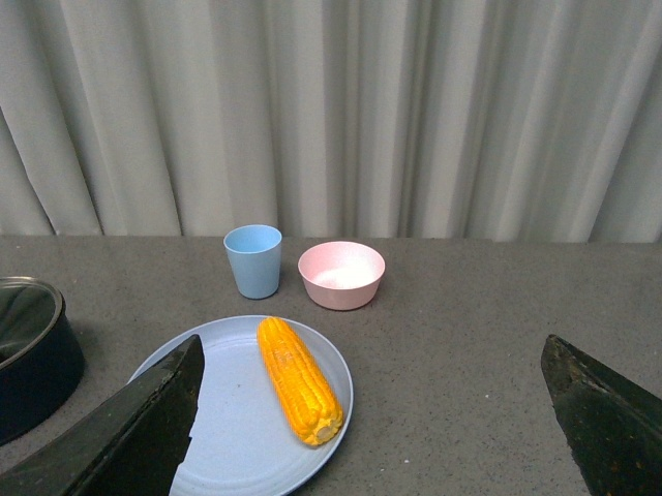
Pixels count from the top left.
Input: Depth reading at the plate seen at (229, 424)? [m]
Output: Approximately 0.397 m.
Input: what is distance of point (356, 459) to the camera
[m]
Output: Approximately 0.368 m.
Input: Tell me how far into the scene the corn seen at (298, 379) sits, measured from the camera. [m]
Output: Approximately 0.385 m.
Input: Between point (585, 413) and point (502, 257), how much farther out is the latter? [m]
Output: Approximately 0.590 m.
Input: Work out how far point (317, 44) is from the camera's viewpoint. [m]
Output: Approximately 0.583 m.
Input: quick check: point (298, 86) or point (577, 320) closer to cam?
Output: Point (577, 320).
Input: Give me the range from the camera to point (245, 141). [m]
Output: Approximately 0.646 m.
